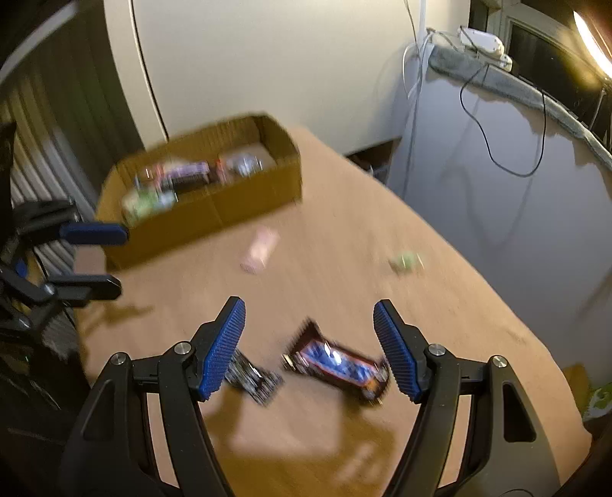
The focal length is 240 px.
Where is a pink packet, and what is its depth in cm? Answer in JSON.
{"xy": [260, 249], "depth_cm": 23.7}
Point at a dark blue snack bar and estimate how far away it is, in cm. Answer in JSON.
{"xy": [337, 364], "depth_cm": 15.4}
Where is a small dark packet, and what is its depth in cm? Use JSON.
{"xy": [254, 378], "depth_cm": 15.8}
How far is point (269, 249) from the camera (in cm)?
23.8
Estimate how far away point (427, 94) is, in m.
0.491
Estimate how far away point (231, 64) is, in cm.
28.1
